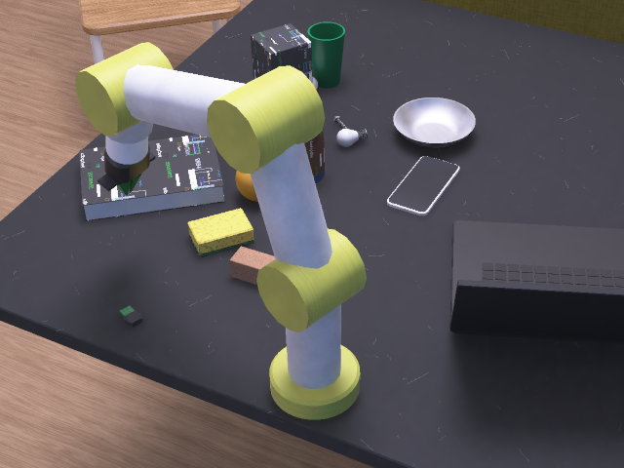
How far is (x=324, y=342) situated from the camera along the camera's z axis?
4.411ft

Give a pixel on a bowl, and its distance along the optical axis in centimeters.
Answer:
[434,121], 190.9 centimeters

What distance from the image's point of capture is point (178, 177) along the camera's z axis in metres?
1.752

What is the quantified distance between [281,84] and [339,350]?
36.9 centimetres

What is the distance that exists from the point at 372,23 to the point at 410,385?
0.973 m

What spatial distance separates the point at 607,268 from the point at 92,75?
2.581ft

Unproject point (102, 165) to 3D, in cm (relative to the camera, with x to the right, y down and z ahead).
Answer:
(-34.3, -11.3, 178.4)

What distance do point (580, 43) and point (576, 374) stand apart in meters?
0.881

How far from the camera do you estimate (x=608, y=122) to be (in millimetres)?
1901

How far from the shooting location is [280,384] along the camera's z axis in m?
1.402

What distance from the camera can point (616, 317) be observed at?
1375mm

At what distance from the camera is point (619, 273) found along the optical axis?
5.189ft

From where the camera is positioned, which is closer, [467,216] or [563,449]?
[563,449]

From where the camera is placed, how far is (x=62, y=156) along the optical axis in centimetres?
327.9

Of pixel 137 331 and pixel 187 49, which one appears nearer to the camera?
pixel 137 331

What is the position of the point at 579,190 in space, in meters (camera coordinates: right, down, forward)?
(0.432, -0.070, 1.755)

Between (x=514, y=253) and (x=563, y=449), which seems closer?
(x=563, y=449)

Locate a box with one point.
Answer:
(249, 264)

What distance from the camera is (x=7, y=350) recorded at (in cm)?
265.9
